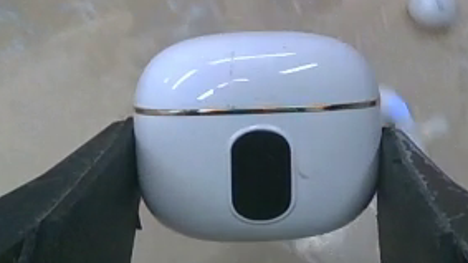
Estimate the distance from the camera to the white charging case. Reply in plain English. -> Looking through the camera, the white charging case is about 129 mm away.
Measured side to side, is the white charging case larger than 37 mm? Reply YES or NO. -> YES
